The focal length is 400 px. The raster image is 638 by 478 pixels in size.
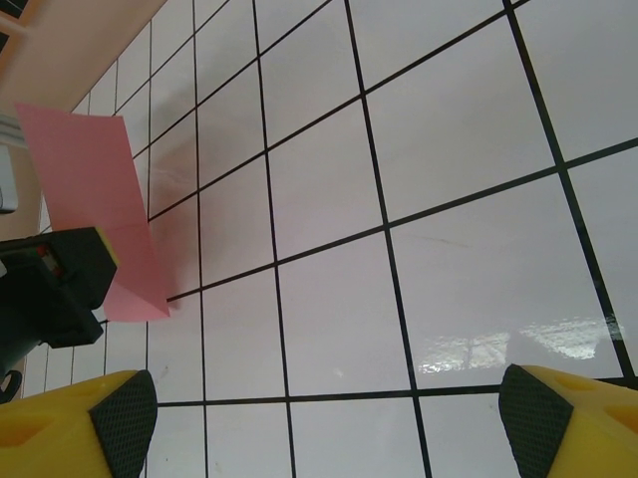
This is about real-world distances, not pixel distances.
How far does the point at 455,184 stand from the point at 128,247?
0.286 m

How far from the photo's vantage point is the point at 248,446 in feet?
0.974

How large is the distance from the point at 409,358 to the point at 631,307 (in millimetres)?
109

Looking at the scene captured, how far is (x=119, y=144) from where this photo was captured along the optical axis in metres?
0.354

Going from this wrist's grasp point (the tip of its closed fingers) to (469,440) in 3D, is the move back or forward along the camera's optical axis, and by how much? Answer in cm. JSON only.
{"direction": "forward", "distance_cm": 10.6}

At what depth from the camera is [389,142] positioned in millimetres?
258

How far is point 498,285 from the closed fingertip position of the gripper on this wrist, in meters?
0.142

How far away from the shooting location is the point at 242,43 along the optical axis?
0.385 metres

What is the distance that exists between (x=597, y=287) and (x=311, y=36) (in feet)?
0.901

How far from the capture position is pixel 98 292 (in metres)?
0.268

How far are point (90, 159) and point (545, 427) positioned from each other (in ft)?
1.226

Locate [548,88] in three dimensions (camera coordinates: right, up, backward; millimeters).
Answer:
(118, 80, -201)

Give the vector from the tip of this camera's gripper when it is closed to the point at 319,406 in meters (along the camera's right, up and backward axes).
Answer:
(-0.002, -0.075, -0.168)

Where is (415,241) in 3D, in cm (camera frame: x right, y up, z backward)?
(5.8, 0.1, -23.6)

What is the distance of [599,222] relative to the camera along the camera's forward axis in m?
0.178

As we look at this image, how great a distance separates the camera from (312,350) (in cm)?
27.3

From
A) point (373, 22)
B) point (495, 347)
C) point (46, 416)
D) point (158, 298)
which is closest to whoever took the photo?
point (46, 416)

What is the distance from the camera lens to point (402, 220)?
9.59 inches

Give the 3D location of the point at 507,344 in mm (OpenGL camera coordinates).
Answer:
(94, -50, -195)

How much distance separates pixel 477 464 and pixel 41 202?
0.847 metres

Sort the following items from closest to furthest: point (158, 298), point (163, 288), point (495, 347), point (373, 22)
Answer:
point (495, 347)
point (373, 22)
point (158, 298)
point (163, 288)

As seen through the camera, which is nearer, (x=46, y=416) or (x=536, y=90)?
(x=46, y=416)

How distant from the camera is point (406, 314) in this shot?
0.761 ft

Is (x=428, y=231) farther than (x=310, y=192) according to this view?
No

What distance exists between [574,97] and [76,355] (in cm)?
60.7

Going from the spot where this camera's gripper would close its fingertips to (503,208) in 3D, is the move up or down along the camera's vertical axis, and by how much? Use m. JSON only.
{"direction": "up", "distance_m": 0.053}
